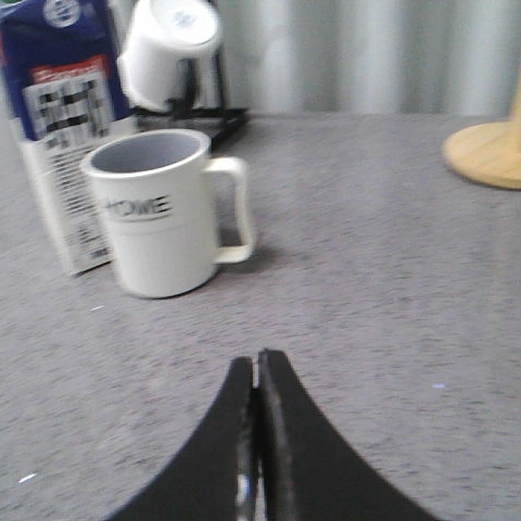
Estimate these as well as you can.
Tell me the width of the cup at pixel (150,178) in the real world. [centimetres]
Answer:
10.0 cm
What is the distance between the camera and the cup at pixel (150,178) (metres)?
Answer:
0.321 m
